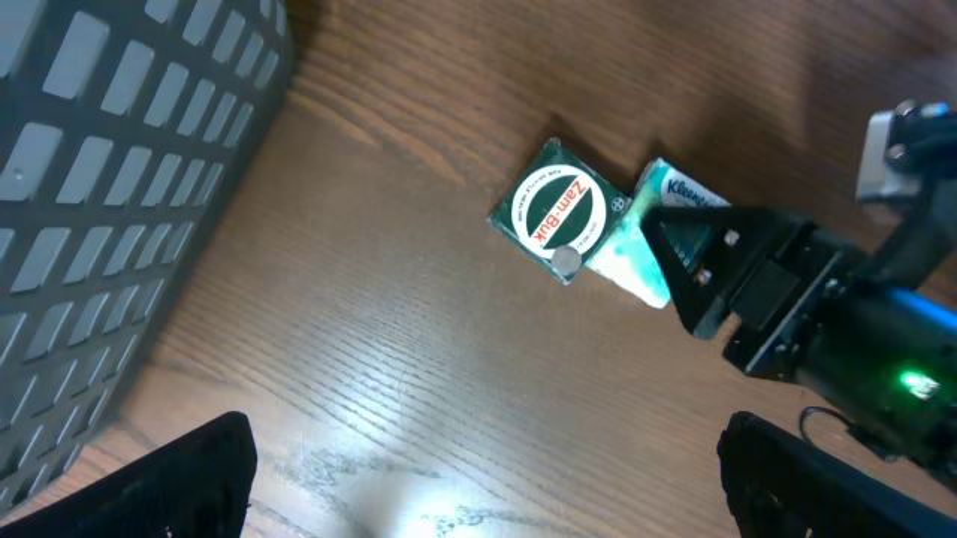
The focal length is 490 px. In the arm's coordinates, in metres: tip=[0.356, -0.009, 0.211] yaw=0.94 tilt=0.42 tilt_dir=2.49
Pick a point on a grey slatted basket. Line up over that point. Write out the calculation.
Grey slatted basket: pixel (144, 81)
Spot straight below the gripper: (477, 311)
Error right in the picture ~ -0.121 m
Error up in the picture ~ 0.098 m
Picture right, in the arm's axes = (cos(yaw), sin(yaw)) = (cos(0.94), sin(0.94)) = (0.590, 0.808)
Picture up, in the arm's axes = (-sin(yaw), cos(yaw)) = (-0.808, 0.590)
Move = error right * picture right + error up * picture up = -0.121 * (0.590, 0.808) + 0.098 * (-0.808, 0.590) = (-0.151, -0.040) m
Target = tip + move = (0.356, -0.009) + (-0.151, -0.040) = (0.205, -0.049) m
Length of the move = sqrt((-0.151)**2 + (-0.040)**2) = 0.156 m
Lined up before moving (within 0.02 m)? 0.156 >= 0.02, so no
